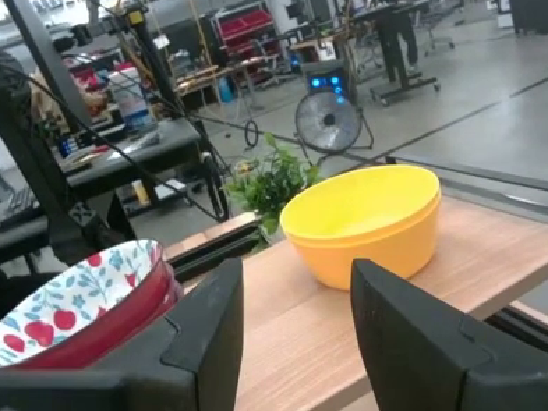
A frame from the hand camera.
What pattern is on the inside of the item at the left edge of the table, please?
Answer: Red fruit and blue-grey leaves
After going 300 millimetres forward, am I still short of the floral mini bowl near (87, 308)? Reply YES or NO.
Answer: NO
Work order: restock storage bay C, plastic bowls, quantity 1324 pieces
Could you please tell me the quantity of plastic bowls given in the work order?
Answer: The work order gives a quantity of 1324 pieces.
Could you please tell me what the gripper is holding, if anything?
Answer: The gripper doesn't appear to be holding anything.
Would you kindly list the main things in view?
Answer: In view are a yellow bowl, a patterned red and white bowl, a green plant, a fan, a wooden tabletop, the gripper's black fingers and a cluttered workspace behind.
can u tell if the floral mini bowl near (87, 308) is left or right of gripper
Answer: left
